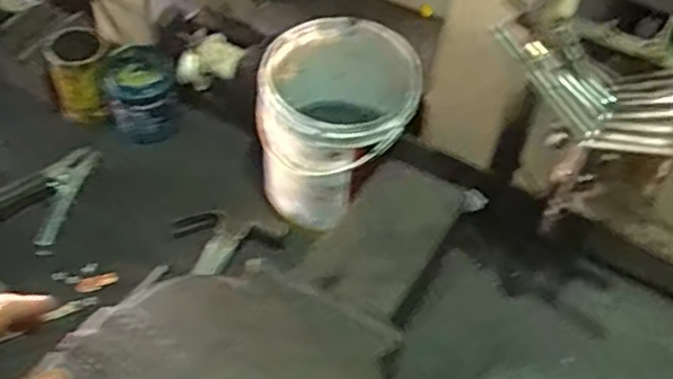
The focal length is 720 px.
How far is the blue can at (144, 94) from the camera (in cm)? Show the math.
Edges: (139, 44), (139, 143)
Real span ≈ 13.3 cm
Span in the image = 143 − 44 = 99 px
Depth = focal length × real span ÷ span in the image = 720 × 13.3 ÷ 99 = 96.7 cm
